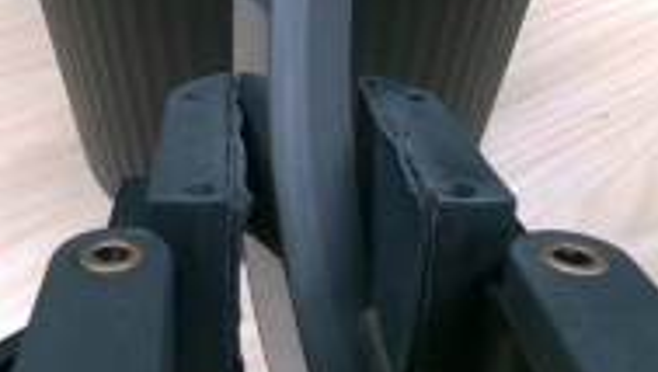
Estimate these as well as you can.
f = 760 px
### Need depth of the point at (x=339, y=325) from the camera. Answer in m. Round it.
0.09 m

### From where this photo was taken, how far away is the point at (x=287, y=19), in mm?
77 mm

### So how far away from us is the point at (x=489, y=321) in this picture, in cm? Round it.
8 cm

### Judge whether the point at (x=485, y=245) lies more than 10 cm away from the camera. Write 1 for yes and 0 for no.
0

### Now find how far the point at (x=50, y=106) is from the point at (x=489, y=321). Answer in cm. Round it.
34 cm

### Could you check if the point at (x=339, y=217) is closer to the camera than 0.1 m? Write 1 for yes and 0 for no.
1

